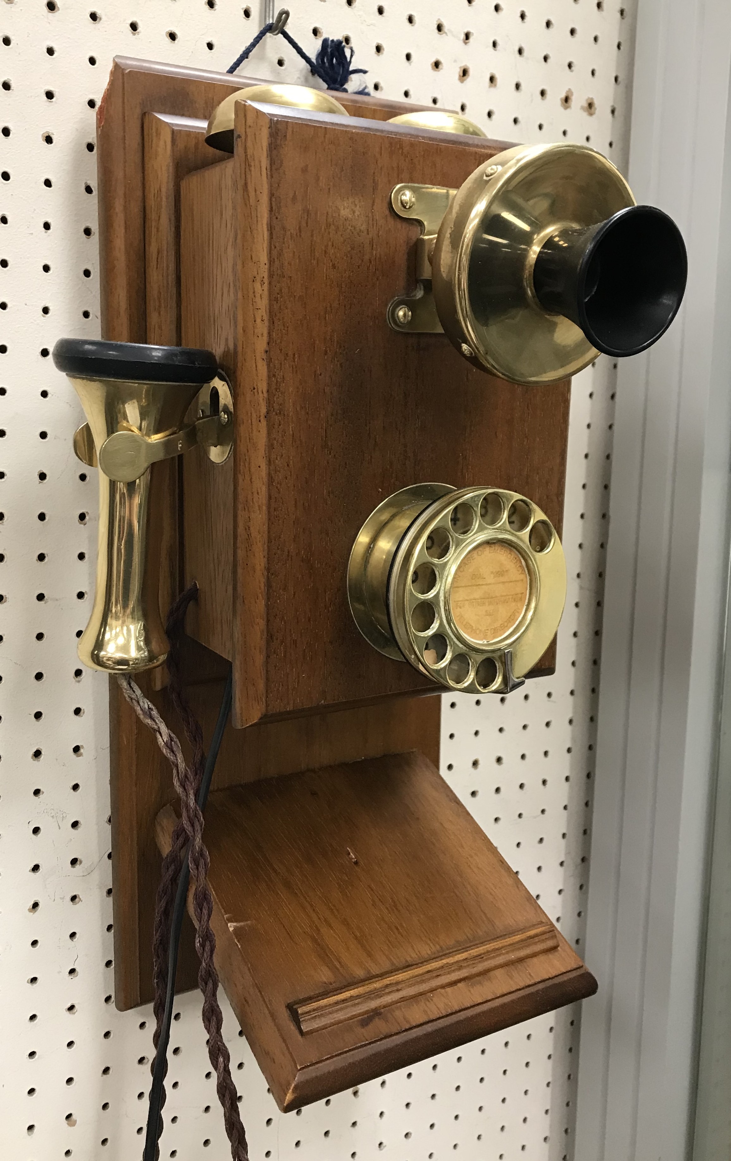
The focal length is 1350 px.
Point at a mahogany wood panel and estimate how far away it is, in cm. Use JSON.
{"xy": [146, 315], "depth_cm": 61.0}
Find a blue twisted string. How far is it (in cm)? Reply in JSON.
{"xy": [321, 64], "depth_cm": 66.6}
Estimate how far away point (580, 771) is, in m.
0.883
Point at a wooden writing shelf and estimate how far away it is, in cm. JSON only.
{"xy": [369, 925], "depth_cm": 61.0}
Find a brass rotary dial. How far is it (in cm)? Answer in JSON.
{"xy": [460, 584], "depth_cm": 56.8}
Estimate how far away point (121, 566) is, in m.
0.572
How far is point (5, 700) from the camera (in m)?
0.649
